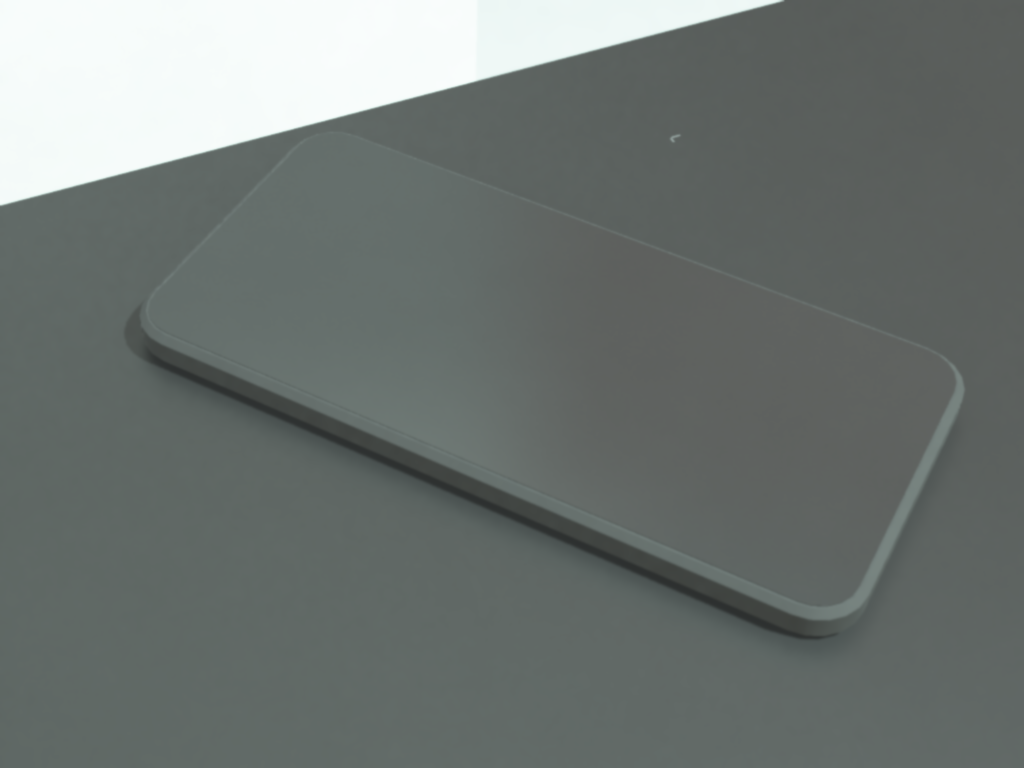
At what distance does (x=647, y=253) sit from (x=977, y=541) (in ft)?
0.310

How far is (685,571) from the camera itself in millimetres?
329

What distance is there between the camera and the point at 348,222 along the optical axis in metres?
0.388

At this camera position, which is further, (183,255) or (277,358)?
(183,255)

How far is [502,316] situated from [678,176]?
7.1 centimetres

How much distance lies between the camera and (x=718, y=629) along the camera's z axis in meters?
0.327

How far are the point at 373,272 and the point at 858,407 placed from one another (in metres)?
0.106

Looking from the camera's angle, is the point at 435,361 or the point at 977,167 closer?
the point at 435,361

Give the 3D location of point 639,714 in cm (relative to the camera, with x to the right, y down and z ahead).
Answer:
(2.3, 5.9, 31.4)

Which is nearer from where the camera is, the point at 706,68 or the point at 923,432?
the point at 923,432

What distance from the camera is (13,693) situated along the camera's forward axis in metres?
0.312

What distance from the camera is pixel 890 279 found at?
15.50 inches

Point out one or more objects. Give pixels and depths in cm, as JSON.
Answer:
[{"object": "phone", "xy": [568, 375], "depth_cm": 35.9}]

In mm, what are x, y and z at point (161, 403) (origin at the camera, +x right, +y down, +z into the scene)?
(-72, 4, 361)

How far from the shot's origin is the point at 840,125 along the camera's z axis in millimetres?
431

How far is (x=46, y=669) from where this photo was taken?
316 mm

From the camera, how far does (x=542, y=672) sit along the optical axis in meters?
0.319

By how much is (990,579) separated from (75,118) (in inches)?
23.58
